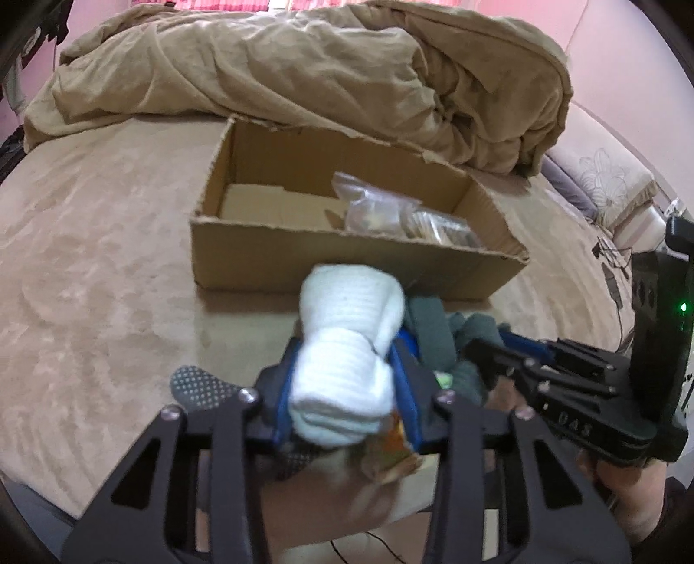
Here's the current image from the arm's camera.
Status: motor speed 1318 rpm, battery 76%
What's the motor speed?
The motor speed is 1318 rpm.
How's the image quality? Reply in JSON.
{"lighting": "bright indoor light", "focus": "slightly soft", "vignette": "dark corners"}
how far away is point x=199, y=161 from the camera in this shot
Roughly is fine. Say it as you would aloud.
Two hundred forty-seven millimetres
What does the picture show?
A gripper with blue-lined jaws is holding a white fabric roll over a beige bed, with an open box, other folded fabric items and a bunched-up blanket beyond.
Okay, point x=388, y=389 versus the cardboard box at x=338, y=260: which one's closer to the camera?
Point x=388, y=389
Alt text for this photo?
A black gripper holds a rolled white cloth item in front of an open cardboard box on a bed.
